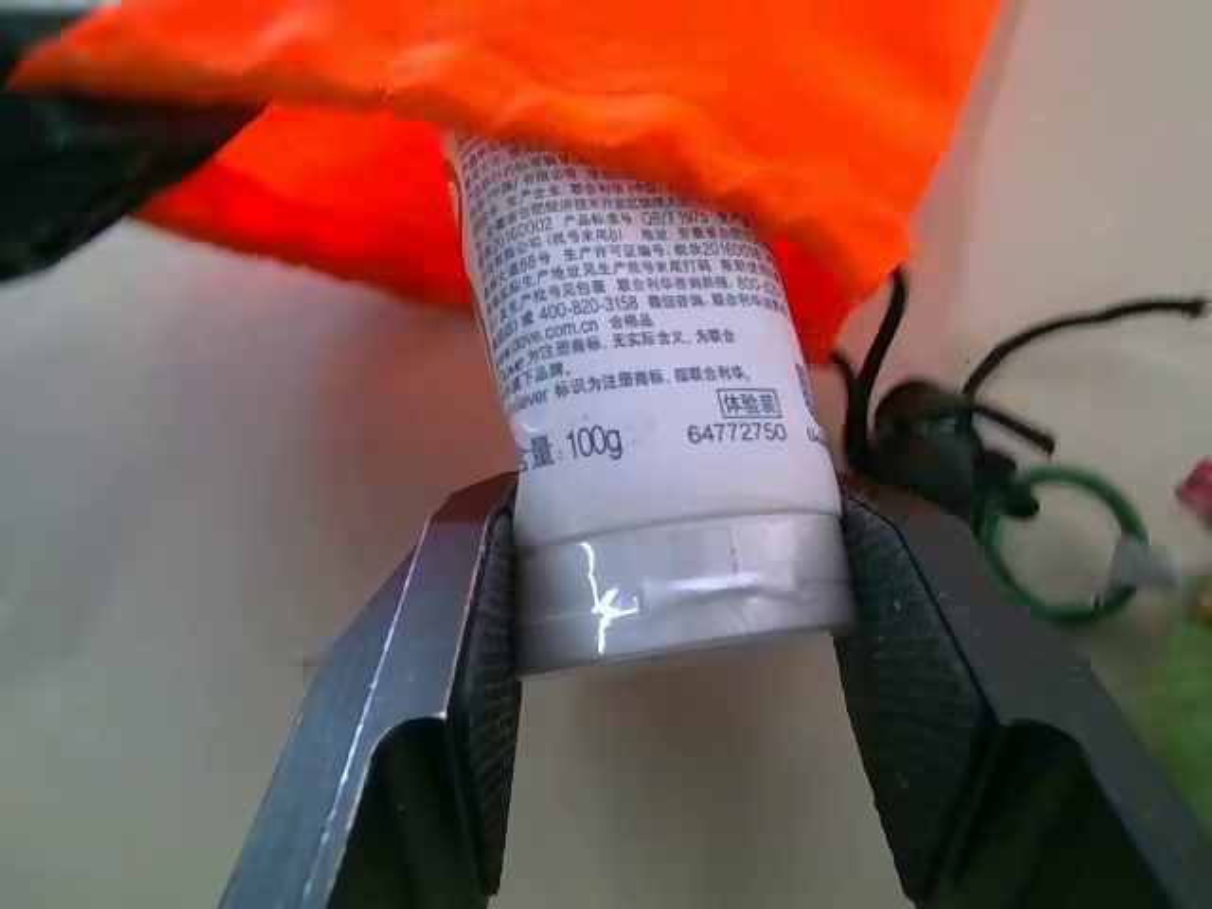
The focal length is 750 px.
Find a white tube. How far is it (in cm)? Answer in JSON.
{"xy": [637, 362], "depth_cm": 7.9}
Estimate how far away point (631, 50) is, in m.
0.09
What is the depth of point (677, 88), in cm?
9.0
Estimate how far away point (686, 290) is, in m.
0.08
